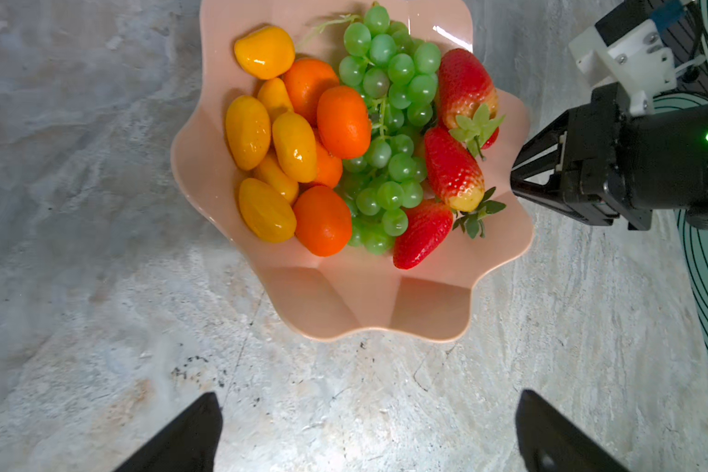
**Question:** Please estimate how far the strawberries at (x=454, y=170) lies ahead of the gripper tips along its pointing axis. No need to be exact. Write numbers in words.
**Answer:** six inches

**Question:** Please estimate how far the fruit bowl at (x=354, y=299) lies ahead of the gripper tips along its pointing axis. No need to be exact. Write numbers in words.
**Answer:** four inches

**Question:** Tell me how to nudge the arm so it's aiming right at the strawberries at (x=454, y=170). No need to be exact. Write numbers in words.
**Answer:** two inches to the right, one inch up

